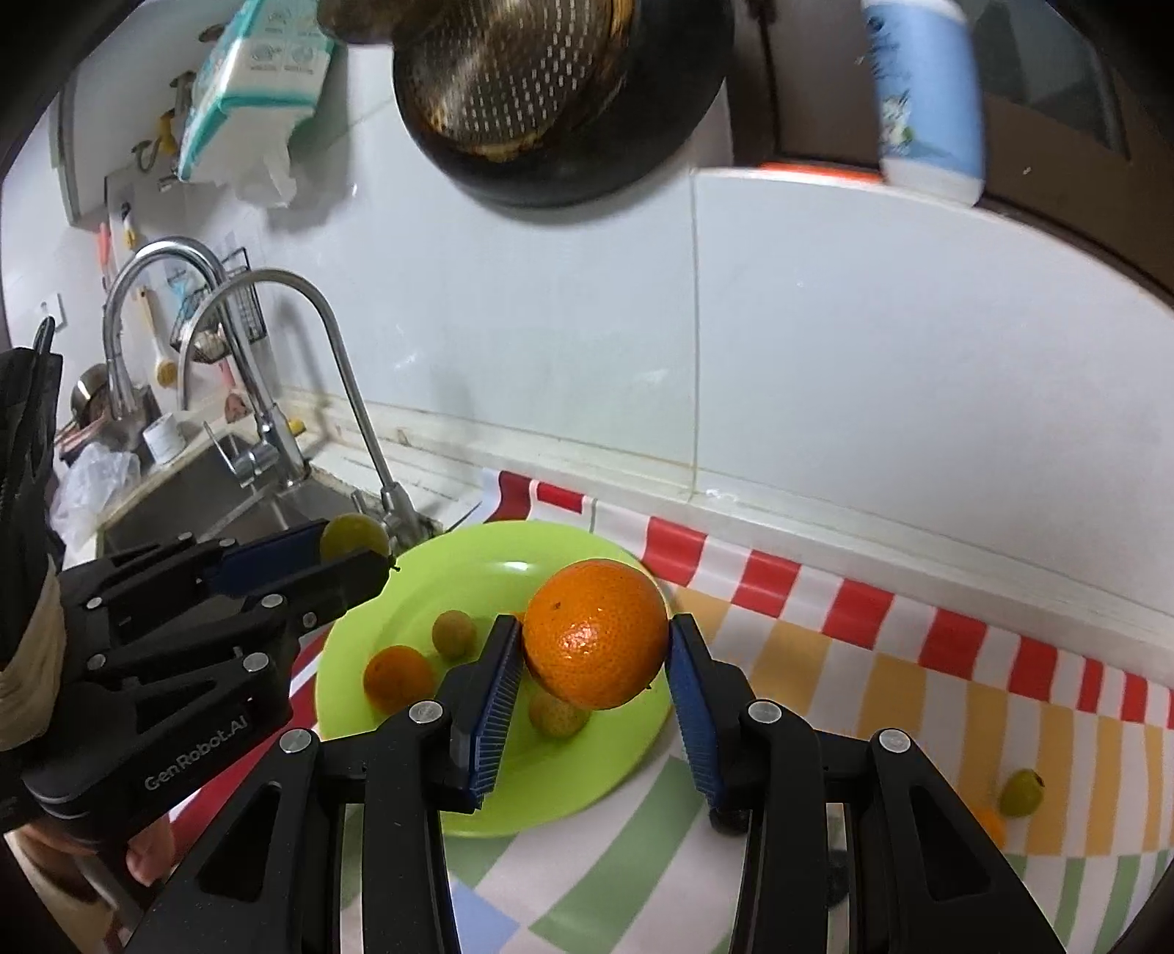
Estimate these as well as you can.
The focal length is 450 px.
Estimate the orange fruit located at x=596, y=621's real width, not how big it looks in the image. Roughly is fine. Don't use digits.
thirty-seven millimetres
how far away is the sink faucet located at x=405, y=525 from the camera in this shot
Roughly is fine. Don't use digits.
three hundred fifty-nine millimetres
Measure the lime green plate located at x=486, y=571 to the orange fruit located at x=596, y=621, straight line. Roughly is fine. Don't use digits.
two hundred twenty millimetres
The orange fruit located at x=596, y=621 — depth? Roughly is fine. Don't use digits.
one hundred four millimetres
